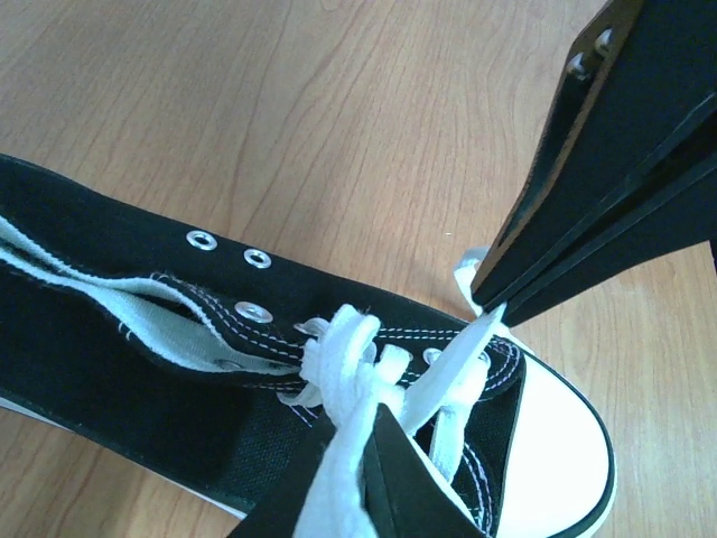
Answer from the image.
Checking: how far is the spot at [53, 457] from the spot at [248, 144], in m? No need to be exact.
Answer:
0.14 metres
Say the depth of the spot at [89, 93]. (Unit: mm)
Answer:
174 millimetres
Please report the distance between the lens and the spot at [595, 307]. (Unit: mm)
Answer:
244 millimetres
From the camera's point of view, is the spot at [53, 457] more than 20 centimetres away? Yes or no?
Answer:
No
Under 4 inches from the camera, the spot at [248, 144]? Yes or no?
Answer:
No
